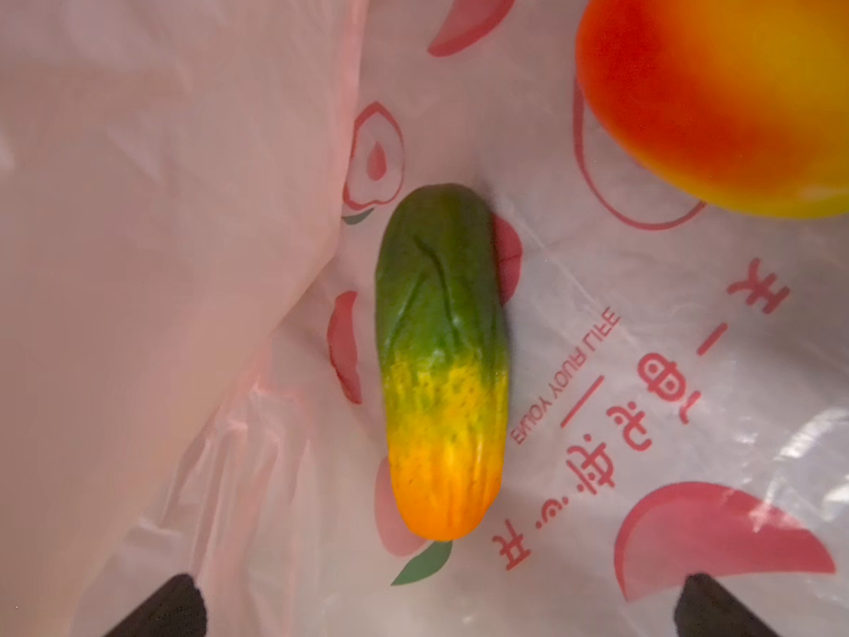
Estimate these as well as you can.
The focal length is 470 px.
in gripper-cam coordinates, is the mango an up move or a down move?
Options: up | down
up
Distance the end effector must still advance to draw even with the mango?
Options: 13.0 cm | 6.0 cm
6.0 cm
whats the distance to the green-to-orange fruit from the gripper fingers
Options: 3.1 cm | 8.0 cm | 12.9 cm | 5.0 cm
8.0 cm
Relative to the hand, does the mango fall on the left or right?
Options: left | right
right
